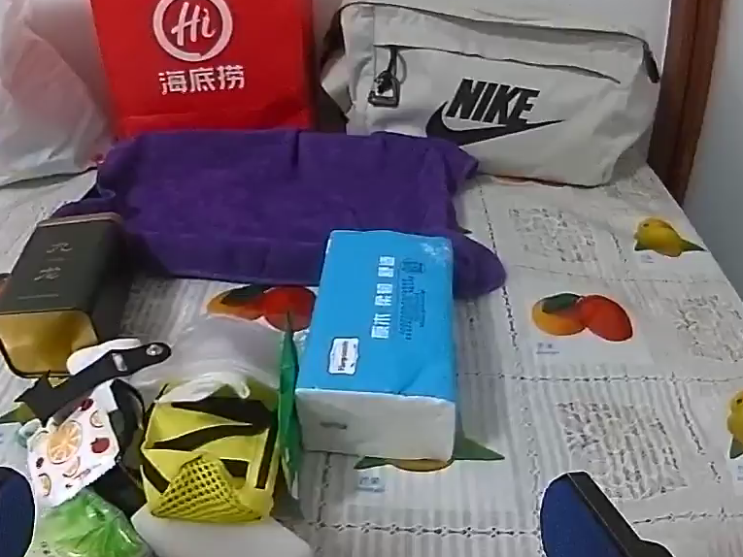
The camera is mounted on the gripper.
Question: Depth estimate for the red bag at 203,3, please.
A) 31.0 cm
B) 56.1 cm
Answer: B

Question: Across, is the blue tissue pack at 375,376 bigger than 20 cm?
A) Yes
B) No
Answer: B

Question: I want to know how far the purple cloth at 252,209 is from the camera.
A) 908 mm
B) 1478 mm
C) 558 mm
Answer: C

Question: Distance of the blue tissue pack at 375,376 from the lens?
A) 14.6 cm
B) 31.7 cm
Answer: B

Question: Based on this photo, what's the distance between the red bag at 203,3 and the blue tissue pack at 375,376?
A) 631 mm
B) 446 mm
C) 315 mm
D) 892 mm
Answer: B

